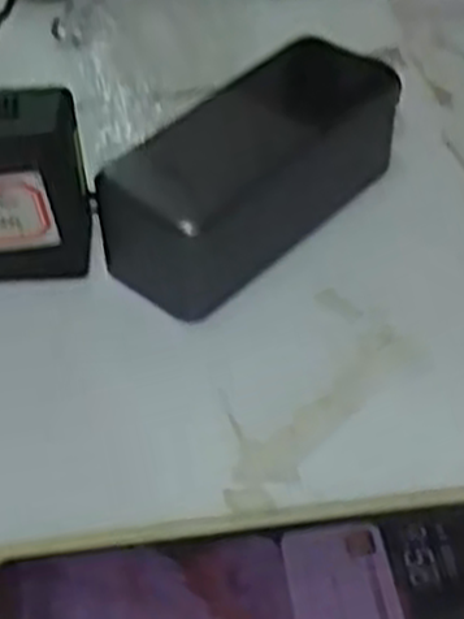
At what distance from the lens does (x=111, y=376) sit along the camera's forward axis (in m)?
0.42

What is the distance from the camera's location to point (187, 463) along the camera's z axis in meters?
0.41

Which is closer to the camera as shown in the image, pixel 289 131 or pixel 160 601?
pixel 160 601

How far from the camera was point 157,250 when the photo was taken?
38.4 cm

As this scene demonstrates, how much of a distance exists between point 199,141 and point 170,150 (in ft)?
0.04

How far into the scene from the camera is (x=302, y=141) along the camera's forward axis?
1.263 feet

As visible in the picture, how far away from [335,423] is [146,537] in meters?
0.08

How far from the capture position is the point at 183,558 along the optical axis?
31.6 cm

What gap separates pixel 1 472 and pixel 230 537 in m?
0.14

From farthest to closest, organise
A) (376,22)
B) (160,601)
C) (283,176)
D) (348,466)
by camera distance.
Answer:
(376,22), (283,176), (348,466), (160,601)

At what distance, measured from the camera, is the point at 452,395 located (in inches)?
14.81

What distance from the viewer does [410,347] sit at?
1.311ft

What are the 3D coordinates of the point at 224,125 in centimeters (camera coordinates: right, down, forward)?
(-0.3, -7.2, 40.3)

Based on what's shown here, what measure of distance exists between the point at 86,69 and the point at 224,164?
13.4cm

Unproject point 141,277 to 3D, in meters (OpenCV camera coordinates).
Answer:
(-0.036, -0.013, 0.404)

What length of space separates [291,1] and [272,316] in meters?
0.21

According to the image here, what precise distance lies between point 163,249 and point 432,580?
15.1 cm

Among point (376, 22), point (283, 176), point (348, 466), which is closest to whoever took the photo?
point (348, 466)

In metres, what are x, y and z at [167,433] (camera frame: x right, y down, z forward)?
(-0.026, 0.050, 0.416)

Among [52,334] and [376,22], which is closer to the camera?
[52,334]

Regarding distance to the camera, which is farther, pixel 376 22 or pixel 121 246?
pixel 376 22

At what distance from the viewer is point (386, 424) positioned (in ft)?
1.20

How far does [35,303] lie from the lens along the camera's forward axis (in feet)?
1.37
